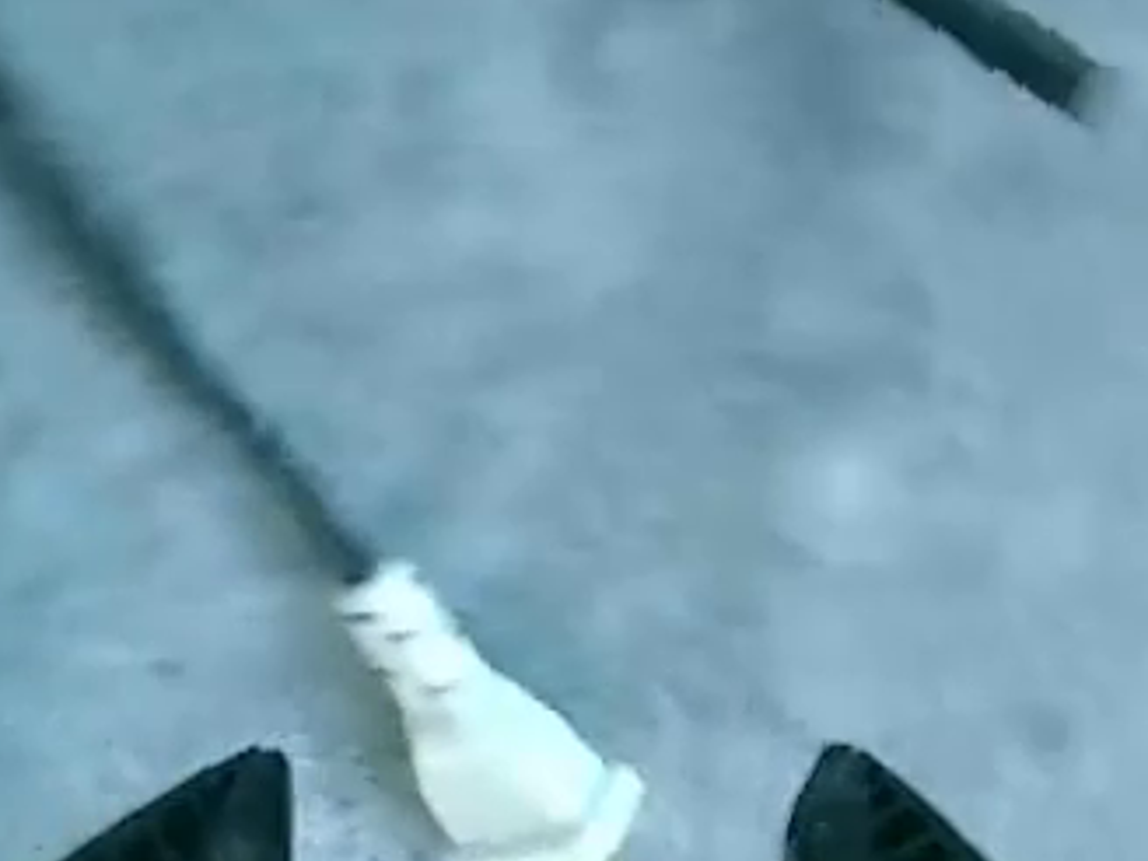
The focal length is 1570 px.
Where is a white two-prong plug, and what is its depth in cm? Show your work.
Position in the image: (491, 764)
Edge pixels: (438, 822), (545, 706)
Span in the image = sqrt((545 - 438)^2 + (822 - 706)^2) = 158 px
Real span: about 2.0 cm
Distance from the camera = focal length * real span / span in the image = 1570 * 2.0 / 158 = 19.9 cm
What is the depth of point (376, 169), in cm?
16.0
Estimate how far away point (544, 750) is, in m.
0.184
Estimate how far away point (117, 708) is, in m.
0.182
